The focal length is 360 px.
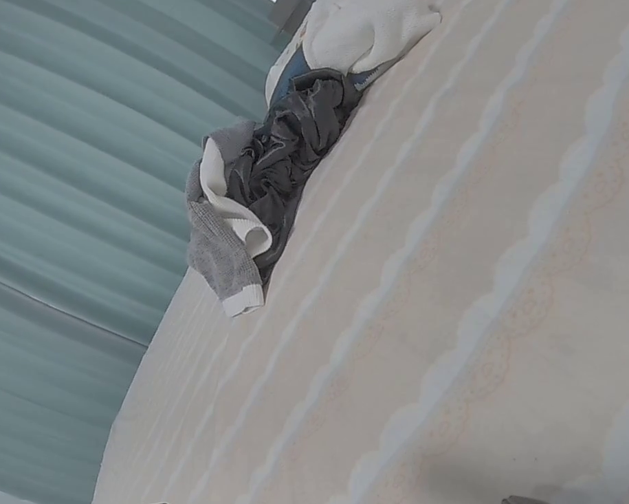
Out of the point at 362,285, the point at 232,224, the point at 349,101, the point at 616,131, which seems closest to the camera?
the point at 616,131

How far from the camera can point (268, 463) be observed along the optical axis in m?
0.209

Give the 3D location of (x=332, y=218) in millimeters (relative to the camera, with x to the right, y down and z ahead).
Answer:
(16, -31, 329)

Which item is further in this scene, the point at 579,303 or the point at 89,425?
the point at 89,425

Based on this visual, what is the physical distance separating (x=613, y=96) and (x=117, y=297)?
1.875 meters

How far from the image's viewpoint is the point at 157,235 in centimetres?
160.3

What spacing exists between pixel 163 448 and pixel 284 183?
407 mm

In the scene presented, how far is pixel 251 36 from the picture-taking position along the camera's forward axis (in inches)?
58.75

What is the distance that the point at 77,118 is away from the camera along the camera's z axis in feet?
4.465

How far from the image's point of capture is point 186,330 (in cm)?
69.9

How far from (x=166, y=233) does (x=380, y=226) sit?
1547 mm

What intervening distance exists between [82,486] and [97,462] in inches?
11.99

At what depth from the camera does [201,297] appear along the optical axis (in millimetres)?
717

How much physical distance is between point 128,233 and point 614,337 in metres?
1.757

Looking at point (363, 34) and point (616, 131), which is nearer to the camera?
point (616, 131)

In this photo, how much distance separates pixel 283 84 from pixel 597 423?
51.1cm

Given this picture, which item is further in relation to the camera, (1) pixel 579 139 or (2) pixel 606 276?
(1) pixel 579 139

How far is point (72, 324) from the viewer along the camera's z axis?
1.581 metres

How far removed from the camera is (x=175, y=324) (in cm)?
88.7

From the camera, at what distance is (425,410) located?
132mm

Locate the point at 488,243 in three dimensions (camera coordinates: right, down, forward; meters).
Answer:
(0.079, -0.006, 0.154)

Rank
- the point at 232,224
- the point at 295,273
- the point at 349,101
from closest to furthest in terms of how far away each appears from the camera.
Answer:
the point at 295,273, the point at 232,224, the point at 349,101

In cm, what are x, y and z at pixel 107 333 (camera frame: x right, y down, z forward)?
(-106.3, 37.6, 164.4)
